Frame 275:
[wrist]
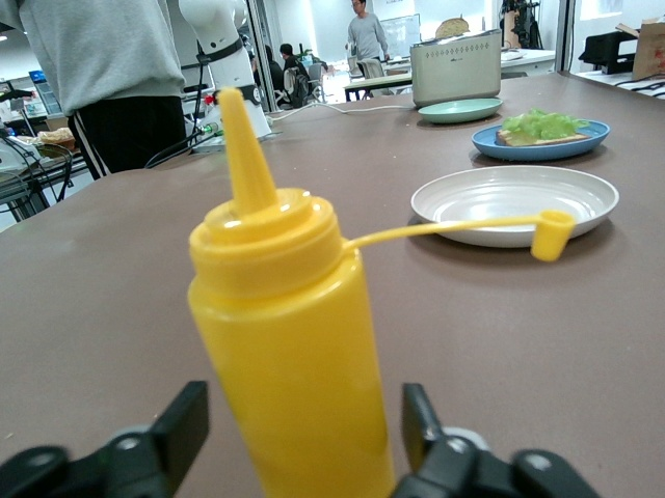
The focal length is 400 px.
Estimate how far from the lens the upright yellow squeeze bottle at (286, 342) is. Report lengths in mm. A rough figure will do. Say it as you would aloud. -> Ninety-three millimetres.
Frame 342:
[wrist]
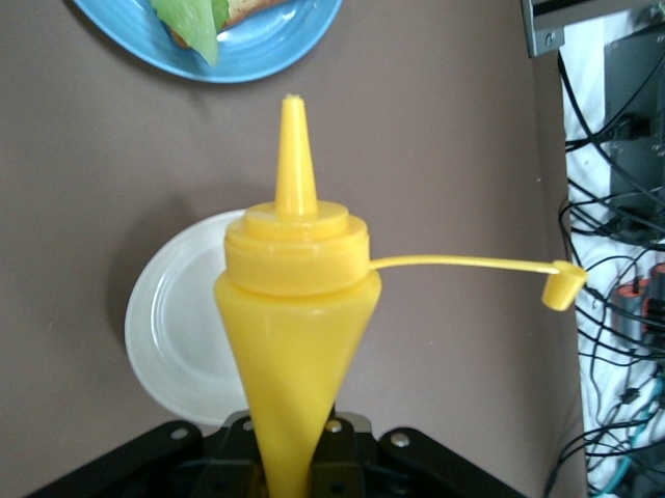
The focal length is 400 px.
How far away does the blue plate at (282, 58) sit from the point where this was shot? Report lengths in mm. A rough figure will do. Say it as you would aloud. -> Two hundred ninety millimetres.
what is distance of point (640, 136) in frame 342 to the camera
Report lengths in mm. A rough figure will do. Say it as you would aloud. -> Four hundred forty-six millimetres.
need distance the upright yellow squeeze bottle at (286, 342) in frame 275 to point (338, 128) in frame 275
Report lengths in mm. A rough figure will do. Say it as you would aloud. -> One thousand thirty-seven millimetres.
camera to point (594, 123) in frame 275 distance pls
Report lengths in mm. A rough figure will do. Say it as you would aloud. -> Six hundred five millimetres.
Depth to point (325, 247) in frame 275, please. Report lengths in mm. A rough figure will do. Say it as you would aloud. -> Ninety-three millimetres.
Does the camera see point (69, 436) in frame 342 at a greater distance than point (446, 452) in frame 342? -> Yes.
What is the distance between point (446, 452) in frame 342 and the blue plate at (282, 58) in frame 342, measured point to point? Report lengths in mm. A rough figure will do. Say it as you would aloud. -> Two hundred seventy-six millimetres.
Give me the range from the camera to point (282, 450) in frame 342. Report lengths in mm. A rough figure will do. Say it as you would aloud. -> One hundred four millimetres.
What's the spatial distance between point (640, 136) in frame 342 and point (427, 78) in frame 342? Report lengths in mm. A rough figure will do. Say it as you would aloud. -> Two hundred seventy-three millimetres.
